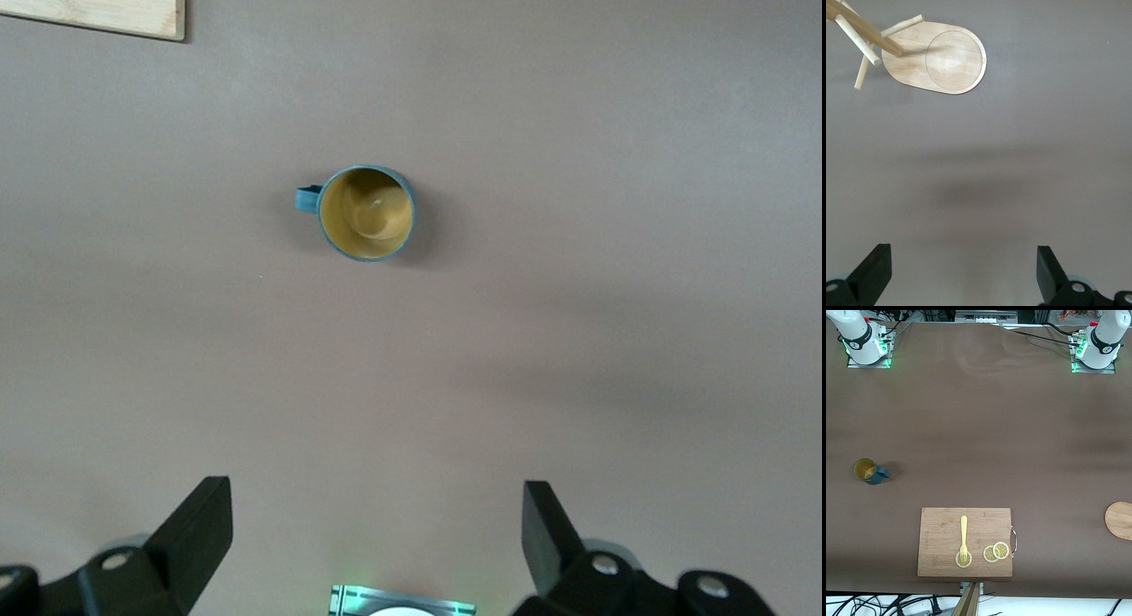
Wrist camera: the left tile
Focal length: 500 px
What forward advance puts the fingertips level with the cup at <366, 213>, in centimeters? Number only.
36.4
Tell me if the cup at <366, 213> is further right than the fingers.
No
